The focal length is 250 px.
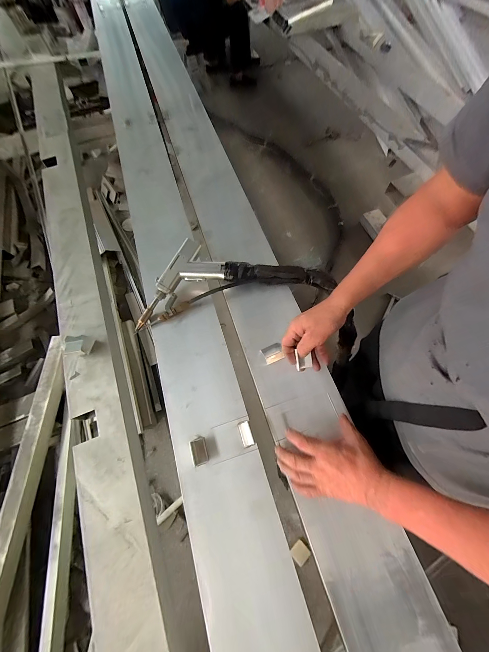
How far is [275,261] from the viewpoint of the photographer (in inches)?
63.45

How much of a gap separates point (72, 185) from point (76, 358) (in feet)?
2.08

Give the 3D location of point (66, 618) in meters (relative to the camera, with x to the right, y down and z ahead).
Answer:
(-0.653, 1.072, 0.904)

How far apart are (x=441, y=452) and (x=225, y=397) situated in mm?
350

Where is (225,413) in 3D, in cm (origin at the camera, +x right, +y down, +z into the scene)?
(-3.7, 17.1, 48.2)

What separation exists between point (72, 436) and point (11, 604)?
553 mm

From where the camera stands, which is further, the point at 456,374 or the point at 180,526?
the point at 180,526

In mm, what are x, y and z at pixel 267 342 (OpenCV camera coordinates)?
(57, 40, 606)

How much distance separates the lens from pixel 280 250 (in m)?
1.70

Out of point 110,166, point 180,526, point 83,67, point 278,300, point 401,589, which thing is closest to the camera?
point 401,589

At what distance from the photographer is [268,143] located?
1.68m

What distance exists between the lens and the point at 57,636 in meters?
0.87

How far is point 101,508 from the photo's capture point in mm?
503

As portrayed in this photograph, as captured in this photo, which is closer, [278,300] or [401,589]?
[401,589]

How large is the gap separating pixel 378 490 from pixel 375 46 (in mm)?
2274

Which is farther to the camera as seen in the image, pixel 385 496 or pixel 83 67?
pixel 83 67

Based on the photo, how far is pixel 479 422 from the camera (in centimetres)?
28.9

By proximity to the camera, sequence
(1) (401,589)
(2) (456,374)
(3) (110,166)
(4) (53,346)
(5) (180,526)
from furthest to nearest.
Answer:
(3) (110,166) > (4) (53,346) > (5) (180,526) > (1) (401,589) > (2) (456,374)

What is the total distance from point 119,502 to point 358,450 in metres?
0.48

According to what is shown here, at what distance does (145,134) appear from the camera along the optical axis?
0.86 meters

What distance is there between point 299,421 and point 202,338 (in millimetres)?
260

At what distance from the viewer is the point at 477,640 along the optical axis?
872mm

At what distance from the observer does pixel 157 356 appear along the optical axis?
1.780 ft
